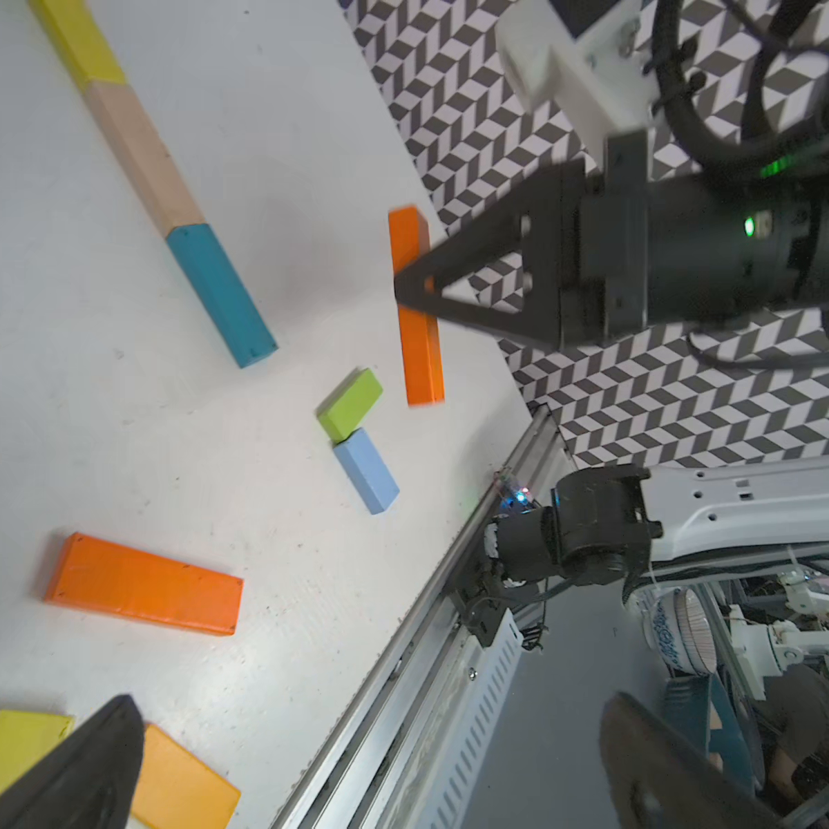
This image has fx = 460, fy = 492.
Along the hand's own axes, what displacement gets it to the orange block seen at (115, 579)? 11.0cm to the left, then 6.6cm down, then 10.5cm forward
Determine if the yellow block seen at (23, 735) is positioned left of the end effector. Yes
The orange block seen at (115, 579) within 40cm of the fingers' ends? Yes
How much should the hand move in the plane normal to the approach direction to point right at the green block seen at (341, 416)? 0.4cm to the left, then 6.2cm down
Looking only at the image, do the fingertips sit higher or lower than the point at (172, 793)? Higher
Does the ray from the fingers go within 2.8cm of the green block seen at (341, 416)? No
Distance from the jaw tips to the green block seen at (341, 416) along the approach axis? 27.3cm
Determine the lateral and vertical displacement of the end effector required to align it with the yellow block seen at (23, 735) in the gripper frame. 12.7cm to the left, then 8.9cm down
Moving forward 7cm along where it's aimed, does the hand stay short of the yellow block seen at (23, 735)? No
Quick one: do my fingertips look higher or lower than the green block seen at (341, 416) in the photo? Lower
